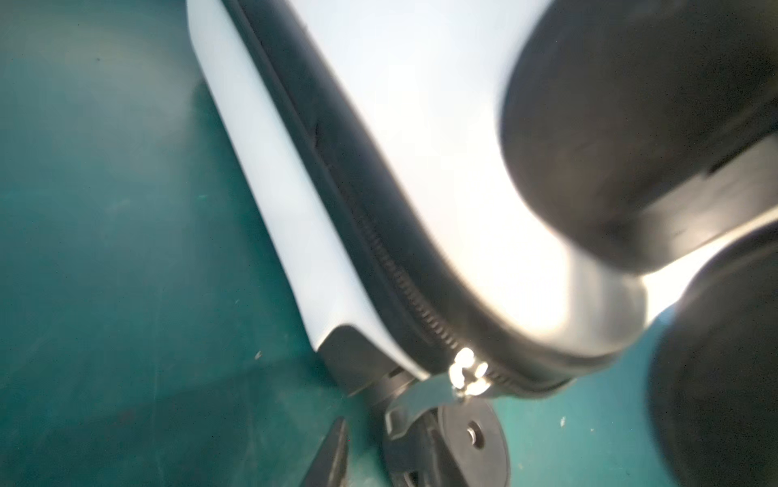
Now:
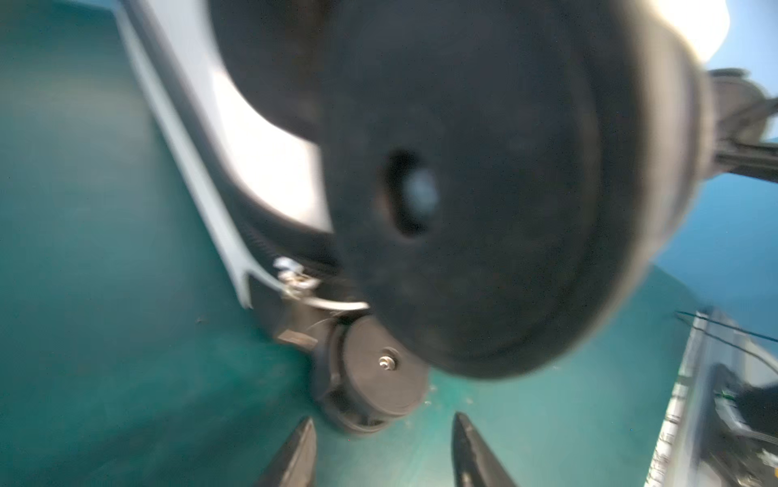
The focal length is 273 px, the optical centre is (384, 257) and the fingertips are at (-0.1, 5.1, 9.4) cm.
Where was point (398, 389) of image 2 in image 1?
[491, 473]
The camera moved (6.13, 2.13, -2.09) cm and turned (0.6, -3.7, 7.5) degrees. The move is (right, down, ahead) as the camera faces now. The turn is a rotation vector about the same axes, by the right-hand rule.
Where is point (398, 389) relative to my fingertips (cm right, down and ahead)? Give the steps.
Same point in image 1: (491, 473)
Lens distortion: small
Corrected for the turn = (491, 473) rotated by (-0.6, 3.7, -7.5) degrees = (542, 467)
Shift in x = 542 - 398 = 144 px
Pixels from centre = 542 - 384 = 158 px
Depth = (focal length · move right - pixels from centre · move ahead) / shift = (273 · 6.13 - 158 · (-2.09)) / 144 = (1673.49 - (-330.22)) / 144 = 2003.71 / 144 = 13.9 cm
Right of the camera ≈ 0.7 cm
Down from the camera ≈ 6.2 cm
Offset = (right, down, depth) - fingertips = (0.7, 6.2, 13.9) - (-0.1, 5.1, 9.4) = (0.8, 1.1, 4.5) cm
Between the fingers? no
